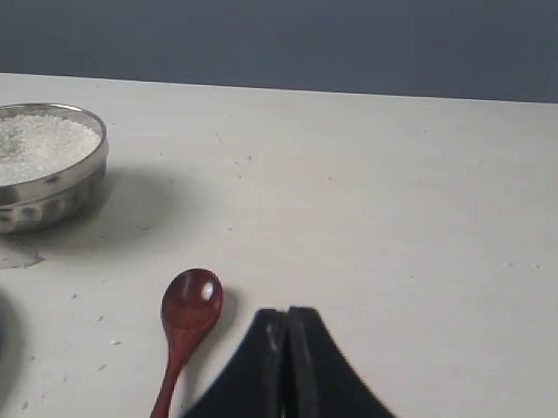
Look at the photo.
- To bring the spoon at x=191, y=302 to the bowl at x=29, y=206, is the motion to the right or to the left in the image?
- left
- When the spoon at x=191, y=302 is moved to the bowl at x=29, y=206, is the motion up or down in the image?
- up
